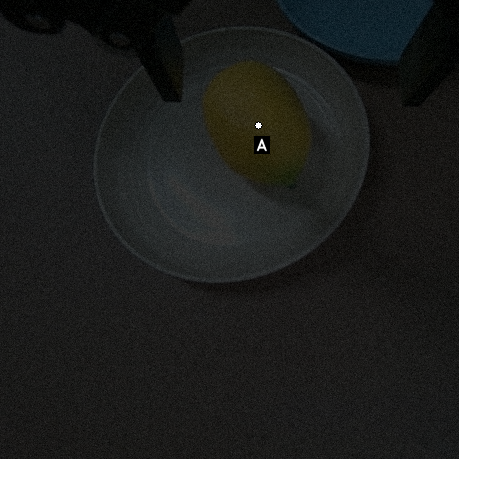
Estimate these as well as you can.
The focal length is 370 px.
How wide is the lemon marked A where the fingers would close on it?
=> I'd say 2.3 in.
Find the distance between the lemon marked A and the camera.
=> Estimated at 8.3 in.
